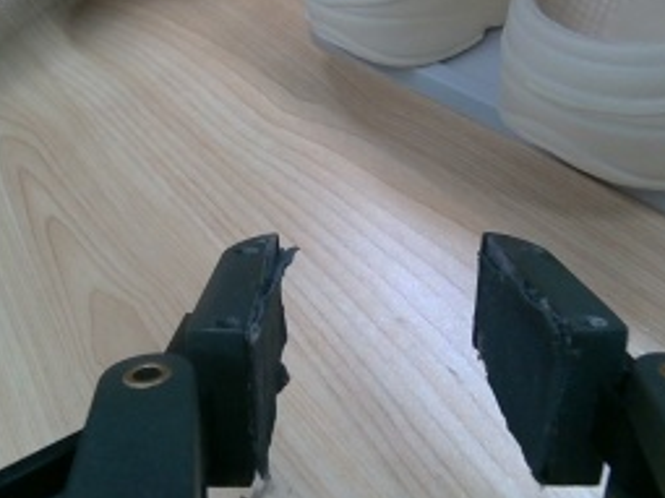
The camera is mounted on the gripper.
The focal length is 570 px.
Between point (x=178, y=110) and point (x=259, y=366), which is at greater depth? point (x=178, y=110)
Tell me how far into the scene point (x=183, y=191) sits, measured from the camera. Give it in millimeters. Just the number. 257
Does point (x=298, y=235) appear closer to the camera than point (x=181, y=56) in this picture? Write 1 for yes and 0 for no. 1
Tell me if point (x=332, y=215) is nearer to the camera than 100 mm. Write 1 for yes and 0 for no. 0
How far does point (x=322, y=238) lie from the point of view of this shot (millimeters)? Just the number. 221
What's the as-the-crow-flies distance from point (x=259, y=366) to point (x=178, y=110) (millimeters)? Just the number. 242
